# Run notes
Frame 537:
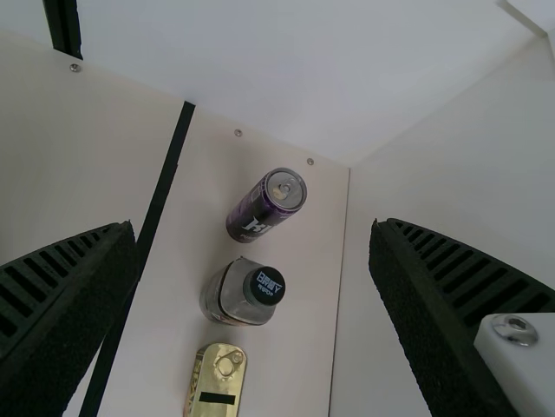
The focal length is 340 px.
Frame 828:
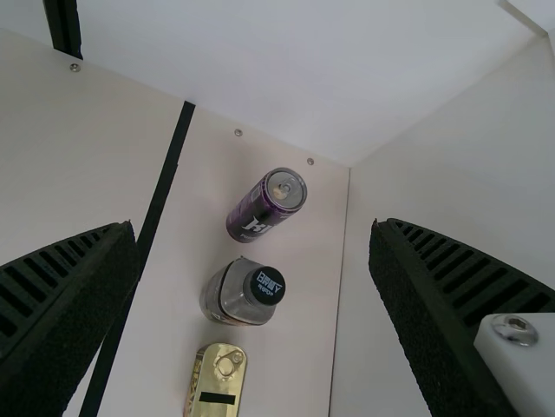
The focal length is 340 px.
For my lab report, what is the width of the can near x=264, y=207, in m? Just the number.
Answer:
0.053
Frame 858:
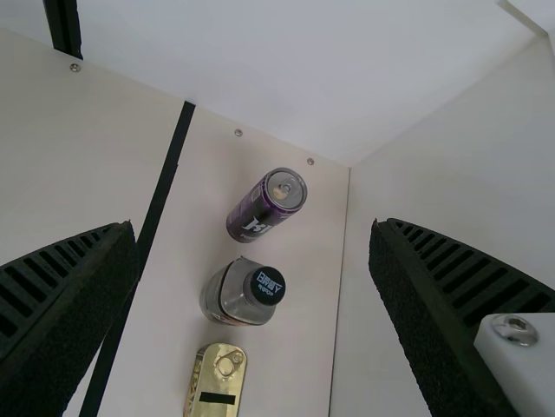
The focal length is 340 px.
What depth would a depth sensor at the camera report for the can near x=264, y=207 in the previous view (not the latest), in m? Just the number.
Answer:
0.395
